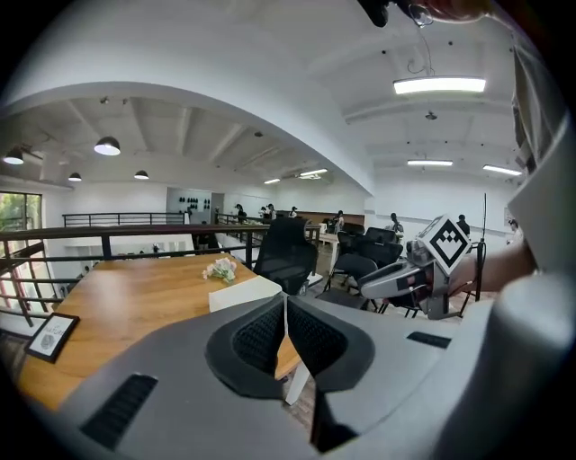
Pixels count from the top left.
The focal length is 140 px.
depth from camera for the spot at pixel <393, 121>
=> 197.8 cm
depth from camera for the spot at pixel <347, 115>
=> 217.8 cm
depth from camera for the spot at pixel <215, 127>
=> 294.0 cm
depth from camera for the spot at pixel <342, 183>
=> 460.9 cm
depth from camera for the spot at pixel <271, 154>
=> 414.1 cm
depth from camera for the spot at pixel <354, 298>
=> 106.2 cm
